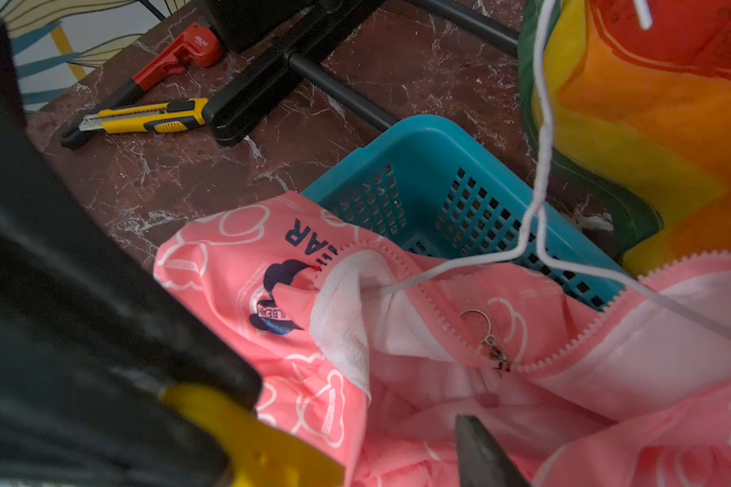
The jaws are nearer to one of the basket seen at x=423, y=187 and the yellow utility knife, namely the basket.
